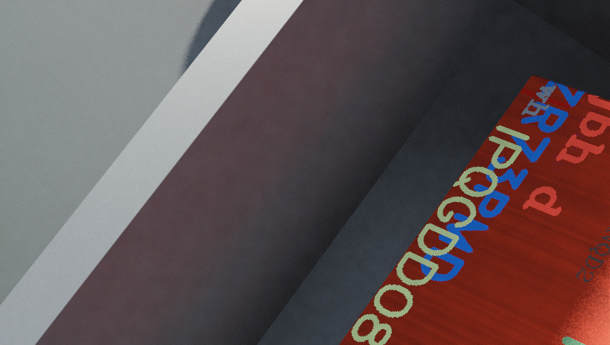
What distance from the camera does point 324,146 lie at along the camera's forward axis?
0.36 m

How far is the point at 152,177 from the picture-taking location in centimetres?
24.9

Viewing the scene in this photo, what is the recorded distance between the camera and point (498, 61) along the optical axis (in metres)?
0.49

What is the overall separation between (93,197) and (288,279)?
192 mm

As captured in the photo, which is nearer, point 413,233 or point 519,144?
point 519,144

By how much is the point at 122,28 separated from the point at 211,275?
181 millimetres

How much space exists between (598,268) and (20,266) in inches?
7.43

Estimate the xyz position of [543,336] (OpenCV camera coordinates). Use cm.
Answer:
(6.1, 4.2, 37.9)

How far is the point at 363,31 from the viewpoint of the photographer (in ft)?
1.05

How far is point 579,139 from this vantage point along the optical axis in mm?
409

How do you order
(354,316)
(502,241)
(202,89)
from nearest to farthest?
(202,89)
(502,241)
(354,316)

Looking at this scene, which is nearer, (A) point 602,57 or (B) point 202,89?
(B) point 202,89

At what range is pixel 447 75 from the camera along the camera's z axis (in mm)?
473

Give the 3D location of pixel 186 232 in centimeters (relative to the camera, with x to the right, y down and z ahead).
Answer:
(-2.3, 1.2, 28.7)

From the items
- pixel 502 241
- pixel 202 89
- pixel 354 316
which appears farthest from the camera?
pixel 354 316

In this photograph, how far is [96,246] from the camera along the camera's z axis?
246 mm

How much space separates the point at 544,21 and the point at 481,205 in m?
0.11

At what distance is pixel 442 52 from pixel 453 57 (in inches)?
1.03

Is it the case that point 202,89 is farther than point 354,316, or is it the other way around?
point 354,316

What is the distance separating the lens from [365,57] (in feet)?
1.11

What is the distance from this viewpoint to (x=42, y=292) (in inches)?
9.58

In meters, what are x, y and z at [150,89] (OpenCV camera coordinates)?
(-0.051, -0.028, 0.489)
